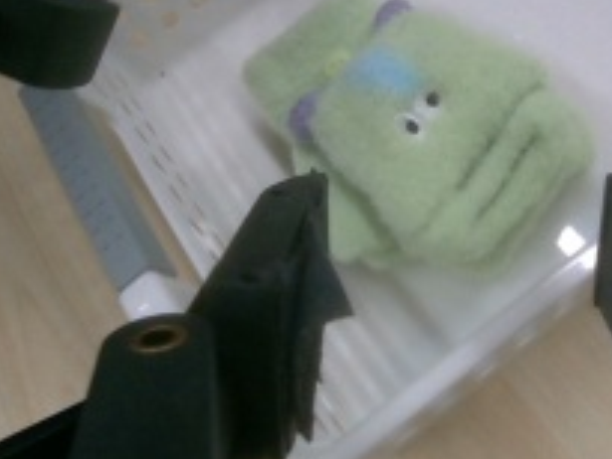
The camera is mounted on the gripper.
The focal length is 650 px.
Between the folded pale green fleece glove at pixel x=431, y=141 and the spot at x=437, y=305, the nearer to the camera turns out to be the folded pale green fleece glove at pixel x=431, y=141.
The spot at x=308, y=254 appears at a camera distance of 86 mm.
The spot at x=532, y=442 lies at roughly 196 mm from the camera.
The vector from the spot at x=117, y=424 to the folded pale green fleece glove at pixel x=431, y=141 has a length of 146 mm.
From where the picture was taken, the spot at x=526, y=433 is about 197 mm away.
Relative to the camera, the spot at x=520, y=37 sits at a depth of 245 mm.
